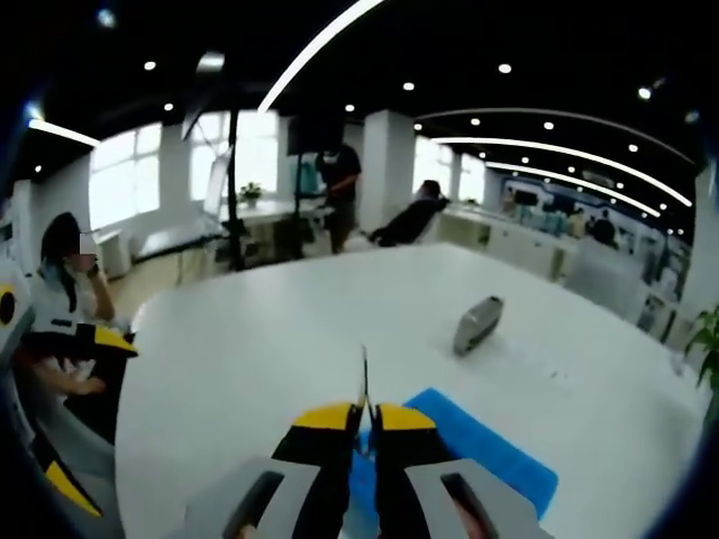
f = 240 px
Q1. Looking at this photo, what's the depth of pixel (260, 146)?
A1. 3.27 m

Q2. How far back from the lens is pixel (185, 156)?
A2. 2.69 m

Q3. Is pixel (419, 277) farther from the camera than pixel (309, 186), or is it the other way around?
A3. pixel (309, 186)

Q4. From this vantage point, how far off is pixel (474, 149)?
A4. 4.59 m

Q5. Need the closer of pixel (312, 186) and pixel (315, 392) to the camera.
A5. pixel (315, 392)

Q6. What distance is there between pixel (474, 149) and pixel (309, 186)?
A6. 5.01 m

